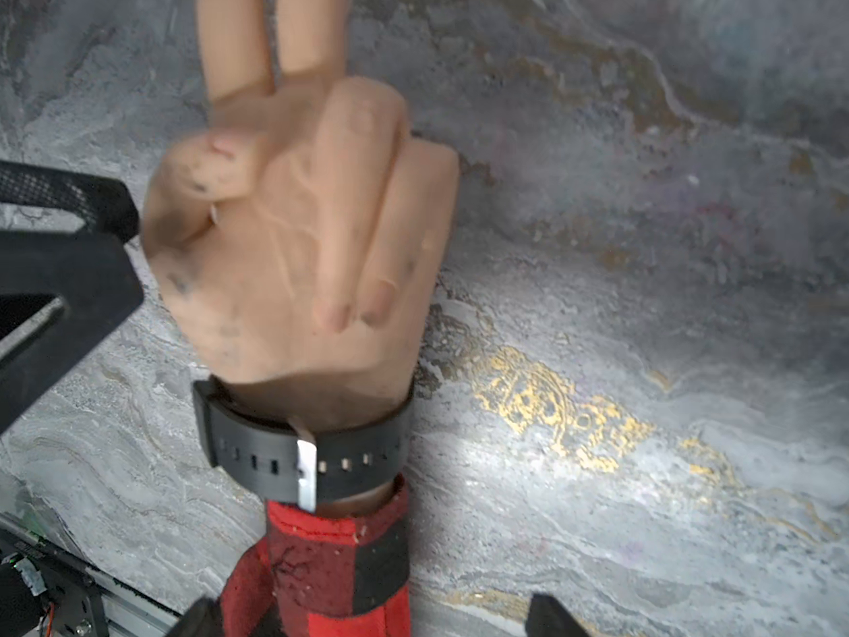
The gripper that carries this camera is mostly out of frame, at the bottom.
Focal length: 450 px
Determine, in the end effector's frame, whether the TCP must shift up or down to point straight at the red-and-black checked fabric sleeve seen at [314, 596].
down
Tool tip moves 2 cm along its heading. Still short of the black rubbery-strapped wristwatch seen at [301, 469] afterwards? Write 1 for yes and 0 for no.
1
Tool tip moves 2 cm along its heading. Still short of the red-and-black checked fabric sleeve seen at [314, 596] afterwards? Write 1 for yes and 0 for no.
1
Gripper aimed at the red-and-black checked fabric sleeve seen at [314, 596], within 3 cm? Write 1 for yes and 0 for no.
0
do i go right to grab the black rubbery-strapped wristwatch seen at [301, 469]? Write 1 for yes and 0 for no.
0
